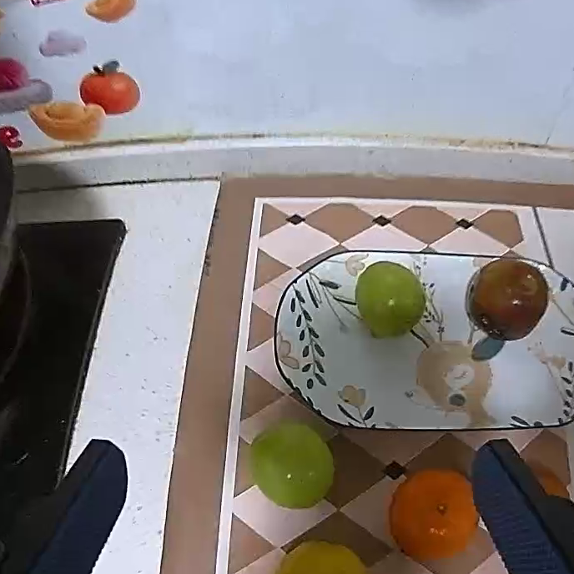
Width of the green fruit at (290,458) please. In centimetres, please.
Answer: around 5.3 cm
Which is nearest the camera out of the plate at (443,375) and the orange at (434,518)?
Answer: the orange
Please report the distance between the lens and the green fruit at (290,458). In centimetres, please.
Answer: around 32.1 cm
